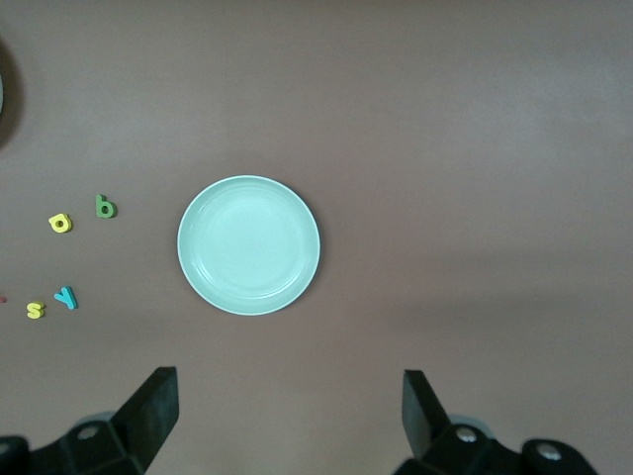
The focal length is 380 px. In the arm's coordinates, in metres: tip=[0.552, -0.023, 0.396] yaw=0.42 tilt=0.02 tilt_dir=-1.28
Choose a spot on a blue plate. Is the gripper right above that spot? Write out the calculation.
Blue plate: at (249, 246)
Spot straight below the gripper: (309, 244)
Error right in the image ≈ -0.088 m
Error up in the image ≈ -0.005 m
Image right, in the arm's axes = (cos(yaw), sin(yaw)) = (cos(0.42), sin(0.42)) = (0.913, 0.408)
Image up, in the arm's axes = (-sin(yaw), cos(yaw)) = (-0.408, 0.913)
Move = error right · image right + error up · image up = -0.088 · (0.913, 0.408) + (-0.005) · (-0.408, 0.913) = (-0.078, -0.040) m
Target = tip + move = (0.552, -0.023) + (-0.078, -0.040) = (0.474, -0.063) m
Length of the move = √((-0.078)² + (-0.040)²) = 0.088 m
Lined up (within 0.02 m)? 0.088 ≥ 0.02, so no
